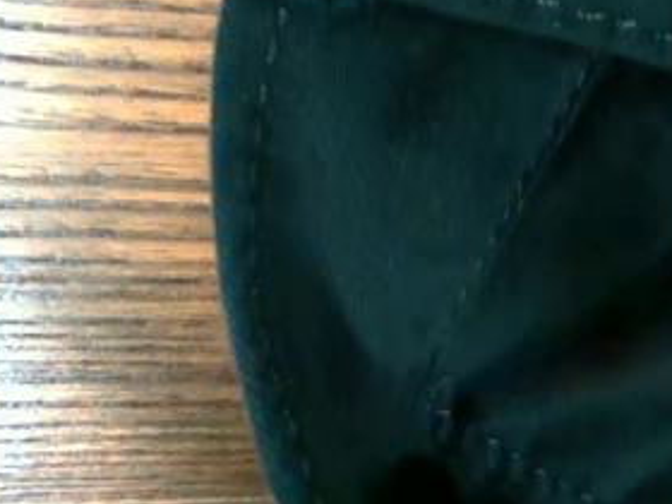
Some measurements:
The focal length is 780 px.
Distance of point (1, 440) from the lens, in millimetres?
91 mm or so.
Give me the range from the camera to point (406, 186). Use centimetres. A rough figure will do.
The camera is 8 cm from point (406, 186).
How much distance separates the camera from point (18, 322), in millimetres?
About 85 mm.
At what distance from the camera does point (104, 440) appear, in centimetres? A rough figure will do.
Looks like 9 cm.
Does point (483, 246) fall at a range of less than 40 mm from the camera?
No
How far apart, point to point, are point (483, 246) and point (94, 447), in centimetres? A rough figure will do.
The distance is about 5 cm.
